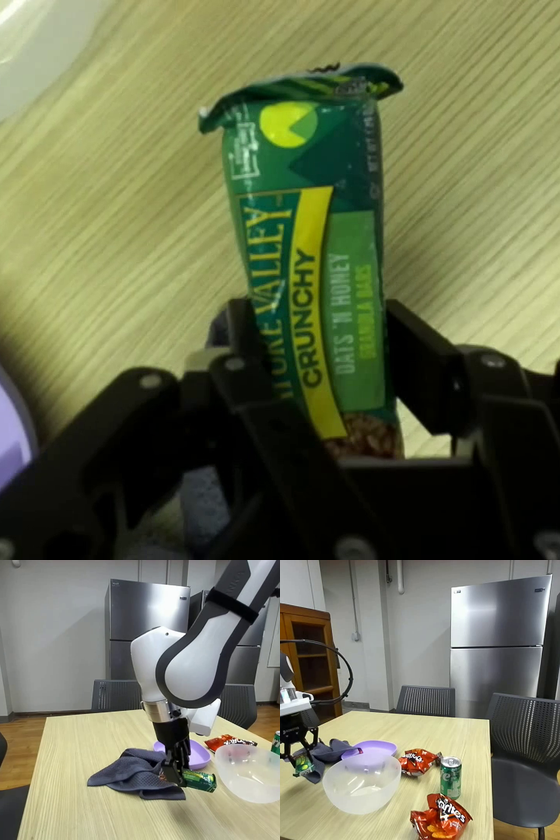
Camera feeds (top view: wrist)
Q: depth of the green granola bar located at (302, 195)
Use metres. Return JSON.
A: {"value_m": 0.144}
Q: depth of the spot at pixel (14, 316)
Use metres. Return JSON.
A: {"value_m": 0.248}
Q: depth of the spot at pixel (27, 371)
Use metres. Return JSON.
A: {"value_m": 0.249}
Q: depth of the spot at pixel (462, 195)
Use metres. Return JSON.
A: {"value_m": 0.242}
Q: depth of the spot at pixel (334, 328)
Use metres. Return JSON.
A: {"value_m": 0.149}
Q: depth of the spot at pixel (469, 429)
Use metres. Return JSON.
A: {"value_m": 0.101}
